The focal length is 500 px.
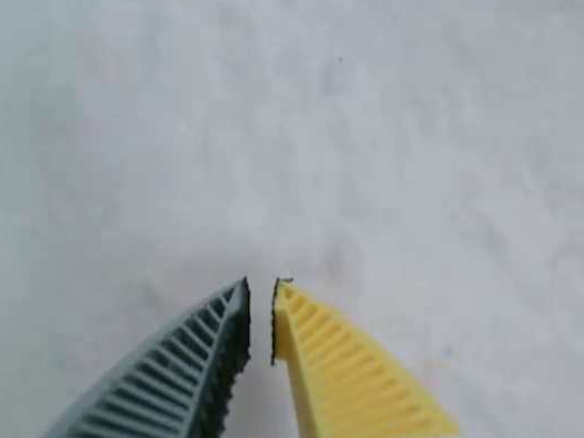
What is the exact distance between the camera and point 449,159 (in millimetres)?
152

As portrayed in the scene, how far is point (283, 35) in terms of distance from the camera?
17.0 centimetres

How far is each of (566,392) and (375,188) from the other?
0.247ft

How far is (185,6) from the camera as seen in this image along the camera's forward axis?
0.179 meters

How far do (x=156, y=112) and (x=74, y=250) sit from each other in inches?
2.21

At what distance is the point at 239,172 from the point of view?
0.165 meters

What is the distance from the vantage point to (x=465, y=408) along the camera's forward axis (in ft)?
0.463

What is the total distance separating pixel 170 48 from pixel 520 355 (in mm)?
149

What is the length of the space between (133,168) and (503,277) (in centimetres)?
12.3

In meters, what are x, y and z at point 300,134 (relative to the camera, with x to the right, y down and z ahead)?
(0.003, -0.027, 0.163)

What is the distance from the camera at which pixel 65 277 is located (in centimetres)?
17.3

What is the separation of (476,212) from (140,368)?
0.102 metres

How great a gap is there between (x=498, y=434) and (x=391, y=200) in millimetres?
70

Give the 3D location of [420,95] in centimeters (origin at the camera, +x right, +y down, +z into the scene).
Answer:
(4.0, -3.8, 15.7)

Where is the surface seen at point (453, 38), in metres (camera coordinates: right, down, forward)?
(0.050, -0.056, 0.157)

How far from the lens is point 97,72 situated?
183mm

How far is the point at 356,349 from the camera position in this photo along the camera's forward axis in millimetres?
112

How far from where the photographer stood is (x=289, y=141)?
0.537 ft
